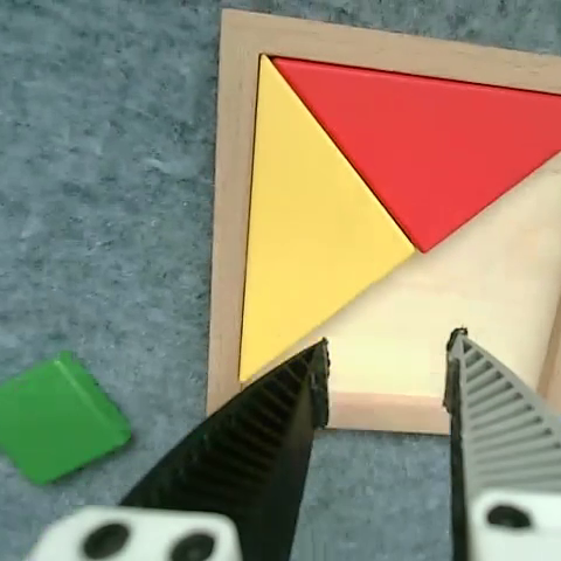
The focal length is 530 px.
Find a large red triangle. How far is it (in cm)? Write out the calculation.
Pixel: (449, 133)
Edge pixels: (422, 249), (445, 80)
Apparent size = √((445 - 422)² + (249 - 80)²) = 171 px
Actual size ≈ 4.8 cm
Distance from the camera = focal length · actual size / apparent size = 530 · 4.8 / 171 = 14.9 cm
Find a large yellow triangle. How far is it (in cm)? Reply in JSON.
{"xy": [303, 234], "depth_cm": 15.6}
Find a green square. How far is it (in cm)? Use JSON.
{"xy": [52, 415], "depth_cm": 16.8}
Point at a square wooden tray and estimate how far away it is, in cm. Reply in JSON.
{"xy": [234, 209], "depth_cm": 15.3}
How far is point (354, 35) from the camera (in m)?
0.140
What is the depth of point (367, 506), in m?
0.197
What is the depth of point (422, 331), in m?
0.176
